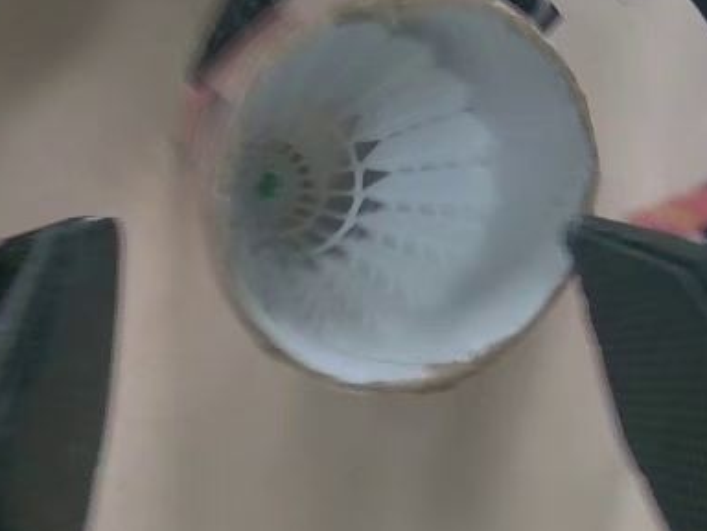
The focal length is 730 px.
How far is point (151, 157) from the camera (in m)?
0.241
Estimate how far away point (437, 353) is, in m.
0.132
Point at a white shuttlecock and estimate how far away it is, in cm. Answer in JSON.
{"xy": [452, 117], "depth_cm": 14.8}
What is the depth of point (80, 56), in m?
0.244
